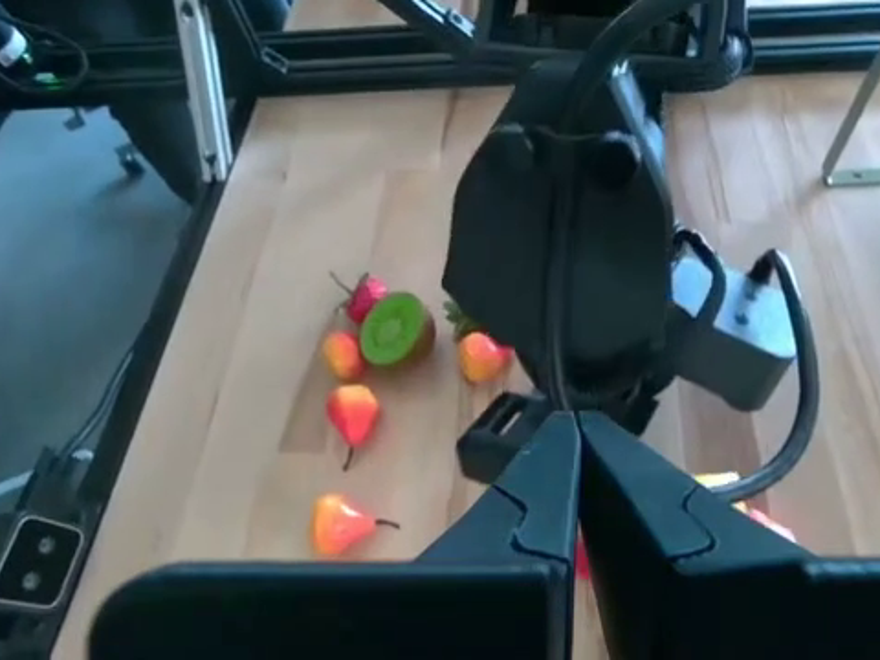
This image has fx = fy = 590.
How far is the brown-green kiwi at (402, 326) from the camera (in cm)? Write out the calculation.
Actual span ≈ 5.0 cm
Edges: (359, 339), (432, 318)
Apparent span = √((432 - 359)² + (339 - 318)²) = 76 px
Distance from the camera = focal length × actual span / apparent span = 590 × 5.0 / 76 = 38.8 cm
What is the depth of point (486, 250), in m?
0.158
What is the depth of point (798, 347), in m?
0.230
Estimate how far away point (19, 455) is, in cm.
128.6
